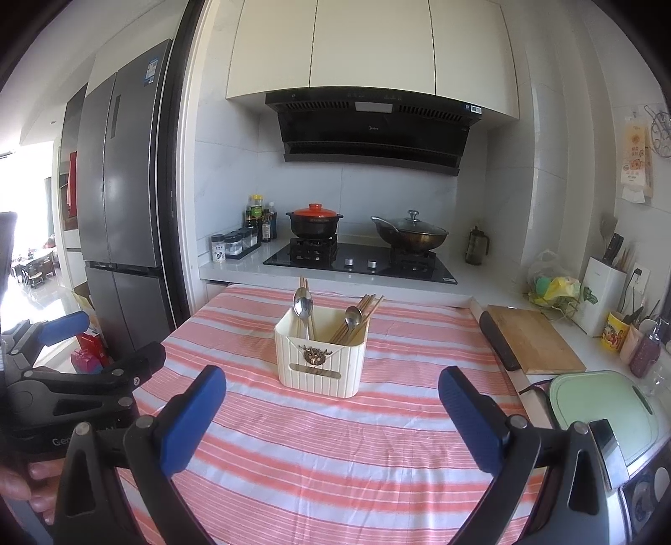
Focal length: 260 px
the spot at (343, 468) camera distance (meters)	0.318
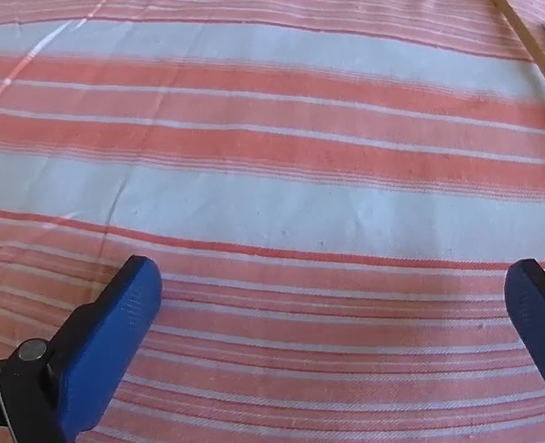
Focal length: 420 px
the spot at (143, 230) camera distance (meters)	0.129
